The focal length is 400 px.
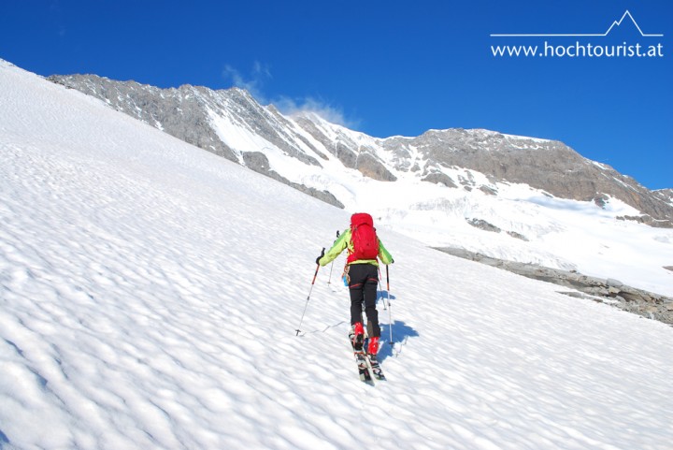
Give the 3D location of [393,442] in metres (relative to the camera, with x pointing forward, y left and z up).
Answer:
(4.36, -0.62, -2.35)

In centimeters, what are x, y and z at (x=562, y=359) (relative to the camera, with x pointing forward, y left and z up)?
(985, -554, -330)

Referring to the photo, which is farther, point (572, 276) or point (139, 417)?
point (572, 276)

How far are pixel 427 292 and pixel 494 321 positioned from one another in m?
2.37

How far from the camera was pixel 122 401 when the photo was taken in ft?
11.5

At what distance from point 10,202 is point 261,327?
712 cm

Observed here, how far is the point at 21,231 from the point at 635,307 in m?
24.0

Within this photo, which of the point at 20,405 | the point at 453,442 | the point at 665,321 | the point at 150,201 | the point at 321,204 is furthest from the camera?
the point at 321,204

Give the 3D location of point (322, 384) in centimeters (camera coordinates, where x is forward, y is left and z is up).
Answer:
(517, 19, -206)

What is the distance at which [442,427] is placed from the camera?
5.01 meters

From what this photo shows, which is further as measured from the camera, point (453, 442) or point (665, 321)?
point (665, 321)

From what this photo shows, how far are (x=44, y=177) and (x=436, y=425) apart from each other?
14.2 m

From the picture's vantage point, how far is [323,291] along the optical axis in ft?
34.8

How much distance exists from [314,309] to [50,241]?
518 cm

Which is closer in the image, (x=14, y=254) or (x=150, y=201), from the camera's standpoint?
(x=14, y=254)

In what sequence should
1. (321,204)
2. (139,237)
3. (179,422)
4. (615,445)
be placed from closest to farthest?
(179,422), (615,445), (139,237), (321,204)

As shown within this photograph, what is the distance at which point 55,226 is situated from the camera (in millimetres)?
8438

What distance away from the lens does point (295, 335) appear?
6750 mm

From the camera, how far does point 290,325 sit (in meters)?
7.19

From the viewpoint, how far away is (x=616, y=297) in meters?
21.5

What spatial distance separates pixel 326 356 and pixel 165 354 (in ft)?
8.01

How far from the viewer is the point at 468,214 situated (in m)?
67.6

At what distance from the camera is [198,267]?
896 cm
